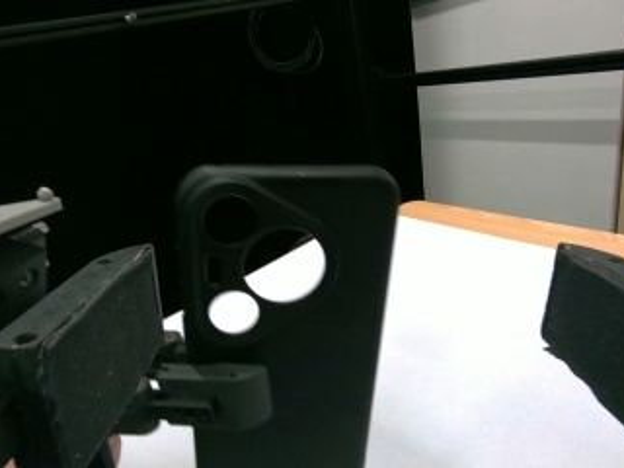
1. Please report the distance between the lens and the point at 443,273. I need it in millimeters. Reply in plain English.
The estimated depth of the point at 443,273 from the camera is 443 mm.
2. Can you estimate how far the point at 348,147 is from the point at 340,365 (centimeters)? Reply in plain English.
Taking depth into account, the point at 340,365 and the point at 348,147 are 156.1 cm apart.
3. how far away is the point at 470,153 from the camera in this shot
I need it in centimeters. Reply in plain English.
From the viewpoint of this photo, the point at 470,153 is 163.0 cm away.
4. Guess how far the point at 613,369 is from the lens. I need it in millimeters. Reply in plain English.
The z-distance from the camera to the point at 613,369 is 71 mm.
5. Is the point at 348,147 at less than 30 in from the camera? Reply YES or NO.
NO
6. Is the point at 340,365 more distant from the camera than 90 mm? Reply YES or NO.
YES
